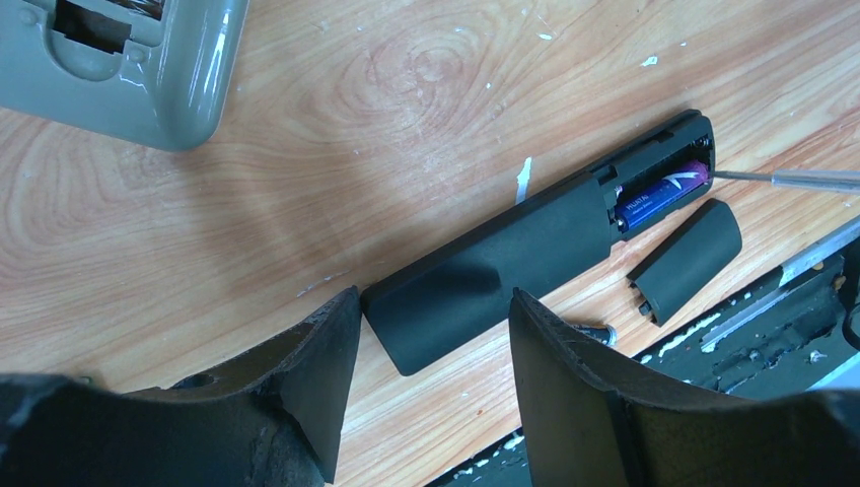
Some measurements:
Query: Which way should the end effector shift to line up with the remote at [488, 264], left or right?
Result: right
